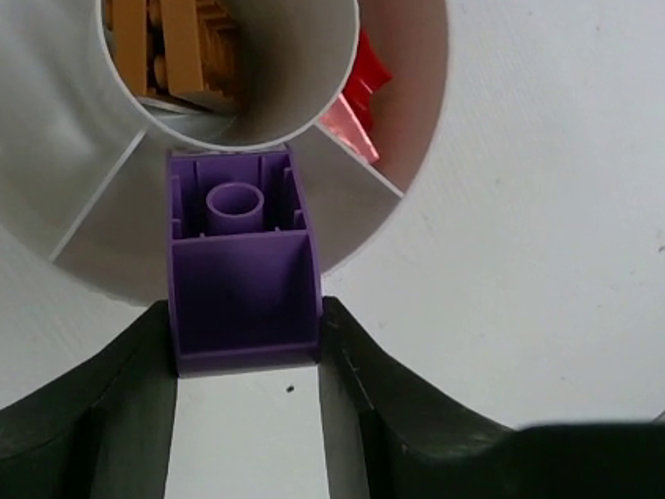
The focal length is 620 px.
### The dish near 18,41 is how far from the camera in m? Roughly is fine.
about 0.21 meters

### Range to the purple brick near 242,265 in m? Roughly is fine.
about 0.14 meters

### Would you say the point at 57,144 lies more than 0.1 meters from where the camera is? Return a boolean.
true

